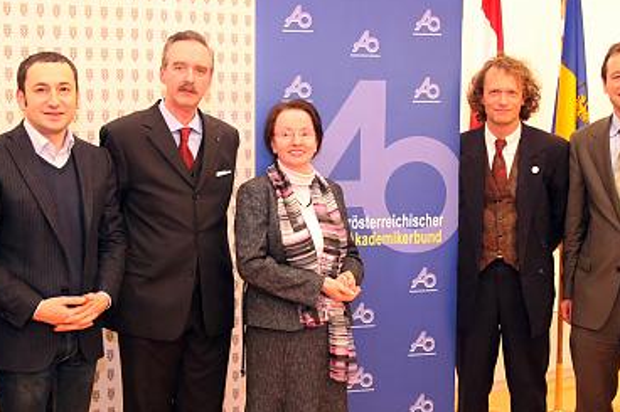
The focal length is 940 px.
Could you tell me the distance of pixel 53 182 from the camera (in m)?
2.89

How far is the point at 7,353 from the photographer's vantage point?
2.84 m

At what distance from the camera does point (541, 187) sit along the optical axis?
354 centimetres

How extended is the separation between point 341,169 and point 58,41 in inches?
47.4

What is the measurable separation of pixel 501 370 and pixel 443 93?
2.57 metres

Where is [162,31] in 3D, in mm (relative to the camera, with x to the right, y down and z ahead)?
(-599, -713, 3856)

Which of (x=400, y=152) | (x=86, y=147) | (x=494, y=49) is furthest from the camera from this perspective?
(x=494, y=49)

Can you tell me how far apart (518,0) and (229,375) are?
10.2 feet

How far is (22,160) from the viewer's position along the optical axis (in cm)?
285

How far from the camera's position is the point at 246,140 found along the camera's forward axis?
4.14 m

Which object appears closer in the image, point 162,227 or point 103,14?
point 162,227

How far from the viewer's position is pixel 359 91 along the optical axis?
3553 millimetres

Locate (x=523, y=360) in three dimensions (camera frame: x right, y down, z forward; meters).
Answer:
(0.82, 0.60, 3.58)

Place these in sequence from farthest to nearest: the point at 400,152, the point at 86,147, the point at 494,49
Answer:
the point at 494,49, the point at 400,152, the point at 86,147

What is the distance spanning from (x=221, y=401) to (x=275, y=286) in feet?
1.75

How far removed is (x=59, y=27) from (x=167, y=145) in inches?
33.7

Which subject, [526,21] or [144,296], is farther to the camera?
[526,21]

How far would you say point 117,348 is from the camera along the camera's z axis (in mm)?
3926

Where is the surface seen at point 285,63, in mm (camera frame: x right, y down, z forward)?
(-89, -528, 3475)

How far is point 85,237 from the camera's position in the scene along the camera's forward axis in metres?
2.95

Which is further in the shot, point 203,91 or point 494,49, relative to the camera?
point 494,49

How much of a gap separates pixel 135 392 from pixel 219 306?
1.34 ft

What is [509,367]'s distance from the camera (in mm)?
3621
